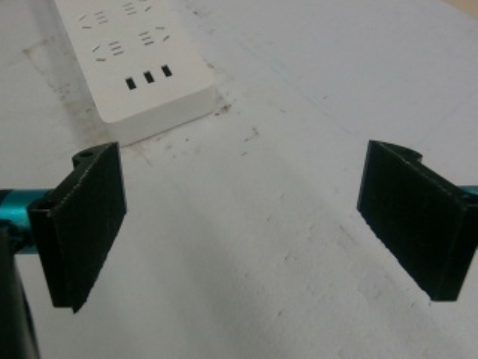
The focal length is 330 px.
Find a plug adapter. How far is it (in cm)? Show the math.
Location: (150, 78)
Edges: (84, 76), (183, 36)
Size in the image = sqrt((183 - 84)^2 + (76 - 36)^2) = 107 px
Actual size ≈ 8.2 cm
Depth = focal length * actual size / size in the image = 330 * 8.2 / 107 = 25.3 cm
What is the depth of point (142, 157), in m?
0.237
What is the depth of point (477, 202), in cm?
7.4
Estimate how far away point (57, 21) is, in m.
0.311
